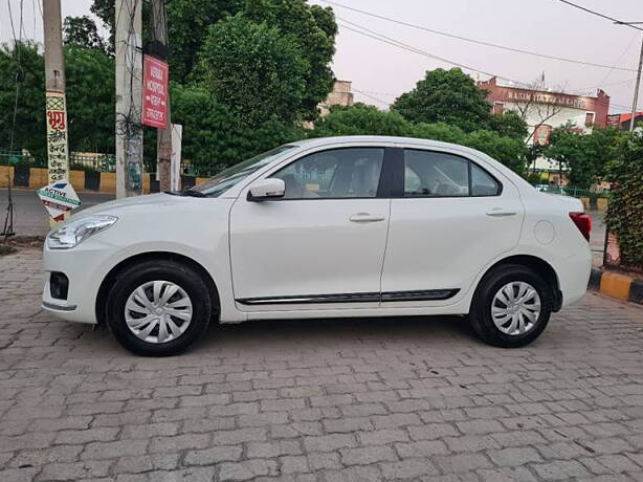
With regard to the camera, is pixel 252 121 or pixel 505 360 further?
pixel 252 121

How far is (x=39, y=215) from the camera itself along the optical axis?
11.0 meters

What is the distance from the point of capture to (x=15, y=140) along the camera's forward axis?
16827mm

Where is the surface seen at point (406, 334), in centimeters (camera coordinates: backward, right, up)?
(-435, 74, -81)

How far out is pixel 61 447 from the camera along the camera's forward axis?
245 cm

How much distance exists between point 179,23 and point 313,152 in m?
19.7

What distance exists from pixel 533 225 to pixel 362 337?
166 centimetres

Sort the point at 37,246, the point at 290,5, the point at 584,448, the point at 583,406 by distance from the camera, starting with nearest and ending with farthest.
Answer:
the point at 584,448
the point at 583,406
the point at 37,246
the point at 290,5

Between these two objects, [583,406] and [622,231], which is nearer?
[583,406]

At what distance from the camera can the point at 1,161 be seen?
1670 centimetres

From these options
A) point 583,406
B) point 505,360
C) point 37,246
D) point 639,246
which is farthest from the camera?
point 37,246

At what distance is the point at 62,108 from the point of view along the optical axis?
22.5 ft

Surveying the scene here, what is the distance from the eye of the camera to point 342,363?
3655 millimetres

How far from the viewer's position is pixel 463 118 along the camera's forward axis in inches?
1197

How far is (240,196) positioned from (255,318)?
0.90 metres

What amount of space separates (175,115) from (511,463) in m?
15.9

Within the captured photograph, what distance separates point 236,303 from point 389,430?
4.76ft

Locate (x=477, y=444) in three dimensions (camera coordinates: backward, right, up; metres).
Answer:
(-2.65, 0.82, -1.07)

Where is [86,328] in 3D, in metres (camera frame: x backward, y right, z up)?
(-4.10, -1.92, -0.72)

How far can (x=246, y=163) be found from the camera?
13.9 ft

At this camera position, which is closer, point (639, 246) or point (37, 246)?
point (639, 246)

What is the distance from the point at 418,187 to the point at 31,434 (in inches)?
119

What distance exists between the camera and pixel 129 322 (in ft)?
11.4
